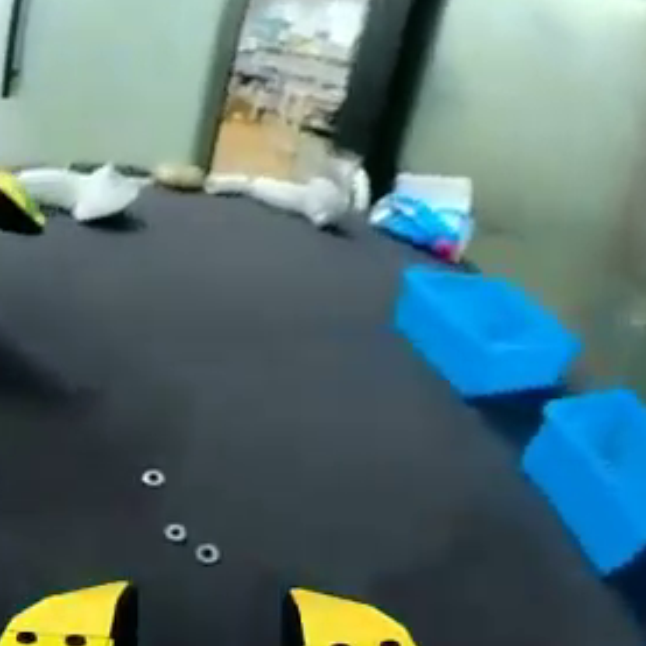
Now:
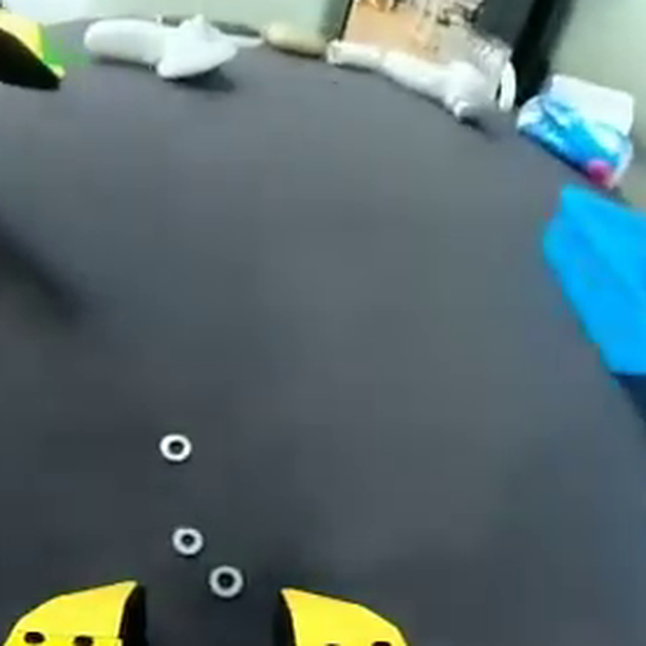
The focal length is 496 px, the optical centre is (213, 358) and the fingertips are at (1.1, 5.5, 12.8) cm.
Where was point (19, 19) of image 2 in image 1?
[5, 178]
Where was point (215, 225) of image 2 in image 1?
[148, 332]
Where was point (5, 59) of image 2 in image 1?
out of view
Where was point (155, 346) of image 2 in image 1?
[120, 420]
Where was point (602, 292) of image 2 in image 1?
[445, 341]
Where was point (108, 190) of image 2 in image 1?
[64, 312]
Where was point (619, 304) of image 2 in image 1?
[461, 347]
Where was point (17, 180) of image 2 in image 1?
out of view
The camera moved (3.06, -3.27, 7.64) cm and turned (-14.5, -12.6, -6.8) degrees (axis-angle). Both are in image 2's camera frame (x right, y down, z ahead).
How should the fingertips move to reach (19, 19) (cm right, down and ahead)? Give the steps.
In image 1: (5, 178)
Lens distortion: too large to triangulate
Depth ≈ 16.3 cm
Right of the camera ≈ -8.3 cm
Down from the camera ≈ -14.5 cm
Offset = (right, down, depth) - fingertips = (-8.3, -14.5, 16.3) - (1.1, 5.5, 12.8) = (-9.4, -20.0, 3.5) cm
Between the fingers? no
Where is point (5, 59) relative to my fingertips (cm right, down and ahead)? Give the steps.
In image 1: out of view, so can't triangulate
Depth ≈ 16.2 cm
Right of the camera ≈ -8.5 cm
Down from the camera ≈ -12.2 cm
Offset = (right, down, depth) - fingertips = (-8.5, -12.2, 16.2) - (1.1, 5.5, 12.8) = (-9.6, -17.7, 3.4) cm
Between the fingers? no
